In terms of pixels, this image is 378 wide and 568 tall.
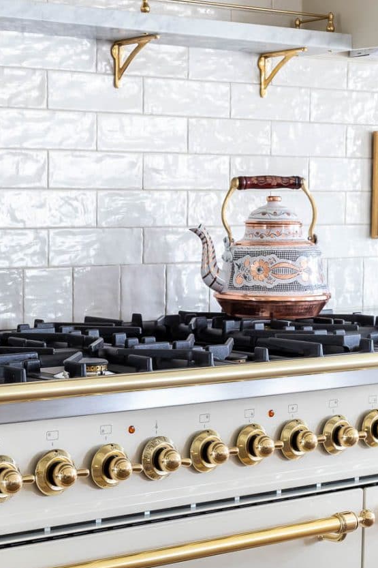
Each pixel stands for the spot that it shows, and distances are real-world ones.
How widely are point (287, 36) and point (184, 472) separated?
1.06 m

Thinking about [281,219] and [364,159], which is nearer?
[281,219]

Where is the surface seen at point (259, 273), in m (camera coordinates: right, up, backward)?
(0.12, 0.02, -2.35)

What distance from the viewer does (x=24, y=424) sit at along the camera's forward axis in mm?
1608

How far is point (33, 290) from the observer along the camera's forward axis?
2.42m

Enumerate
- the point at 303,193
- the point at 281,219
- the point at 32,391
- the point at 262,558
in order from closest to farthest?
1. the point at 32,391
2. the point at 262,558
3. the point at 281,219
4. the point at 303,193

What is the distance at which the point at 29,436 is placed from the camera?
1615mm

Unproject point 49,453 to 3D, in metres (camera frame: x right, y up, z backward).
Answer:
(-0.18, -0.21, -1.63)

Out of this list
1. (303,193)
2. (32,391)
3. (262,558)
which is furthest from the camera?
(303,193)

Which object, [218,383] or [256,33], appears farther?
[256,33]

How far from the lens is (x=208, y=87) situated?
2.67 m

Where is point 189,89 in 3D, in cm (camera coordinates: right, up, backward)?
(0, 38, -264)

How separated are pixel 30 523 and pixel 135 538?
0.18 metres

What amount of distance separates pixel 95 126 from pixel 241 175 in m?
0.37

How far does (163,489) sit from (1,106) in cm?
90

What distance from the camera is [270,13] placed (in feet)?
9.05

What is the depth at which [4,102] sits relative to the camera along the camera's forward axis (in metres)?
2.37

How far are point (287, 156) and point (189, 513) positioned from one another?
1.18 meters

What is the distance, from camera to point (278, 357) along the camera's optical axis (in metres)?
1.92

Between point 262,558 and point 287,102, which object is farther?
point 287,102

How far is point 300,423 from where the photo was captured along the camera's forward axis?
192cm

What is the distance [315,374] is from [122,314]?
73 centimetres

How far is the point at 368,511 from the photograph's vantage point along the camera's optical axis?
2.03 metres
